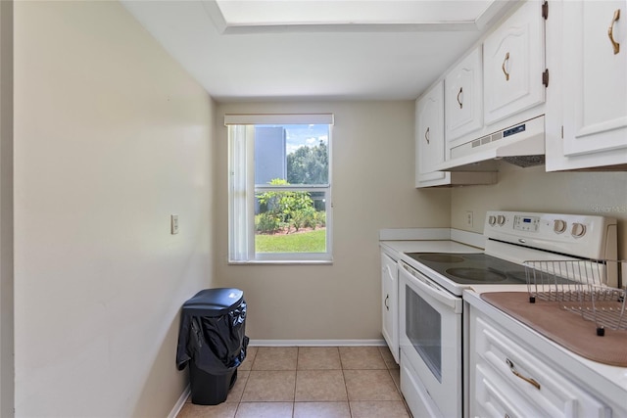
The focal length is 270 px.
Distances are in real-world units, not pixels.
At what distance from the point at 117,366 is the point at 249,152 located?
5.91ft

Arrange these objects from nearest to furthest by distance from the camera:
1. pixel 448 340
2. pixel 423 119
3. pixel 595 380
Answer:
pixel 595 380 → pixel 448 340 → pixel 423 119

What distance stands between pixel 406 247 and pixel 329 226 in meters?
0.72

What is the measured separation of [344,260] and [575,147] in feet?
5.91

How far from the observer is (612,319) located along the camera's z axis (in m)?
0.82

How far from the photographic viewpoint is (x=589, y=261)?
1130mm

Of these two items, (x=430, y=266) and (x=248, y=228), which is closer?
(x=430, y=266)

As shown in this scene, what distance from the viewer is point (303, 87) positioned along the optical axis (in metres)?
2.14

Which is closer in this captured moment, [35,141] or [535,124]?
[35,141]

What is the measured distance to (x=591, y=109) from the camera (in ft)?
2.93

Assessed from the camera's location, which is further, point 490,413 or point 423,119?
point 423,119

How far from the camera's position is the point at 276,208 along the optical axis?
2.60 m

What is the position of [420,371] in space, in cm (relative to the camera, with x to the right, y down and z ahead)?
(60, 90, 152)

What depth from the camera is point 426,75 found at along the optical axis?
196 cm

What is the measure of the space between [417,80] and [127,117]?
1886 mm

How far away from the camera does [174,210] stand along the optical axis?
1685 mm

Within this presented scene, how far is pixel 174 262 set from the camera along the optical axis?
66.4 inches

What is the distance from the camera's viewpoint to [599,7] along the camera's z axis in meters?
0.86

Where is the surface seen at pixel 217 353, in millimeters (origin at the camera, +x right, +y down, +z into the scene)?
(-609, 915, 1730)

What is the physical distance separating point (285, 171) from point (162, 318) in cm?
154

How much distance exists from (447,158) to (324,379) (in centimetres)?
181

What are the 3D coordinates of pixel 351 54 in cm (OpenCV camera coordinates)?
(23, -92, 164)

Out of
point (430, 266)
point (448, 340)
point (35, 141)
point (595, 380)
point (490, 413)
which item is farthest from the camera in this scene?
point (430, 266)
